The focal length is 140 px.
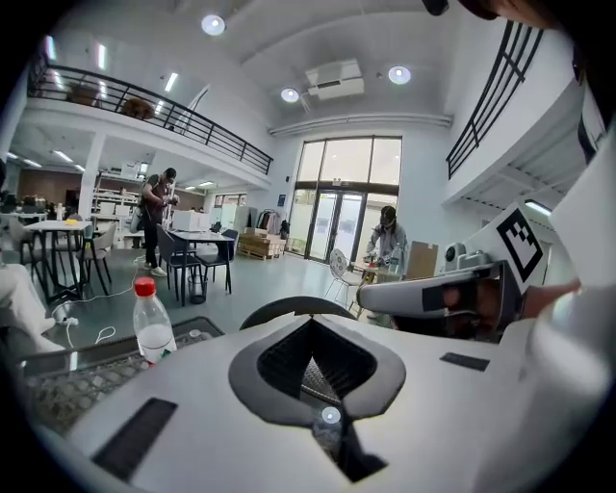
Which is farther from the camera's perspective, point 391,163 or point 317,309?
point 391,163

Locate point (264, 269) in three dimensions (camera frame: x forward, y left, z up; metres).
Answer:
(3.018, 0.963, -0.527)

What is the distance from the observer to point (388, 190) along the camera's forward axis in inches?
143.85

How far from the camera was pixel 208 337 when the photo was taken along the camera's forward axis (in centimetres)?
32.9

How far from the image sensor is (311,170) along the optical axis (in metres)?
4.769

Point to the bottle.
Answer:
(152,324)

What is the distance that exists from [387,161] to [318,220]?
2.822 metres

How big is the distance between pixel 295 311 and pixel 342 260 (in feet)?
4.683

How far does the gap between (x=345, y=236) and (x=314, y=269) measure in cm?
139.8

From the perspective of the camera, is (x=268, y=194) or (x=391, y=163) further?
(x=268, y=194)

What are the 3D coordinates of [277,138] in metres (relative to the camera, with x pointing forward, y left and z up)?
(5.135, 1.293, 4.385)

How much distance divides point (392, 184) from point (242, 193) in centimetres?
590.4

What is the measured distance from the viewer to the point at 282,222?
4.585 meters

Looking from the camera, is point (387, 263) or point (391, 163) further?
point (391, 163)

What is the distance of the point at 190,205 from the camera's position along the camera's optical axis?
571.7 cm

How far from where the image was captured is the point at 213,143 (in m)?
3.173

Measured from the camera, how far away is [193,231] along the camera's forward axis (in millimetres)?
1545

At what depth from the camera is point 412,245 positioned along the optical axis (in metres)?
3.014
